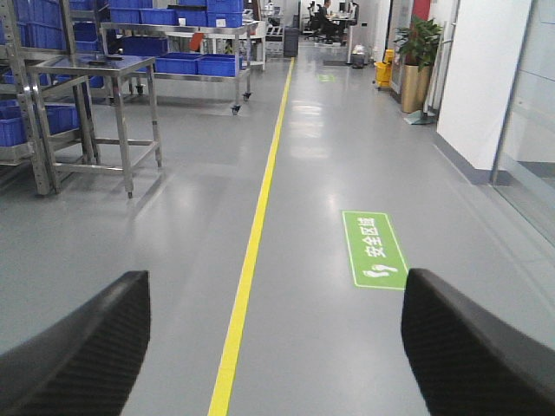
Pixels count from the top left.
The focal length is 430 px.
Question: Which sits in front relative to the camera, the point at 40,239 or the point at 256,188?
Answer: the point at 40,239

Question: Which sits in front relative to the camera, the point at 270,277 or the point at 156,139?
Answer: the point at 270,277

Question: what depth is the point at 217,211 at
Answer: 8.4 ft

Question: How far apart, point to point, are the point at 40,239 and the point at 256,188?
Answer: 4.2 ft

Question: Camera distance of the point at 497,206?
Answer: 9.0 ft

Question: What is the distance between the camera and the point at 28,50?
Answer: 8.2 ft

